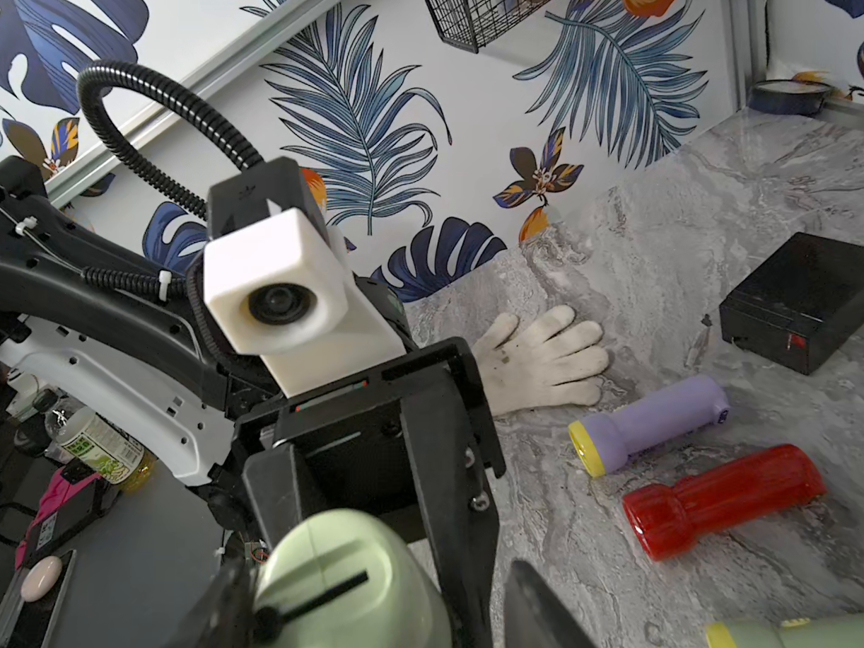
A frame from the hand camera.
How far is it from the fingertips to the red flashlight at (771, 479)?
Roughly 35.9 cm
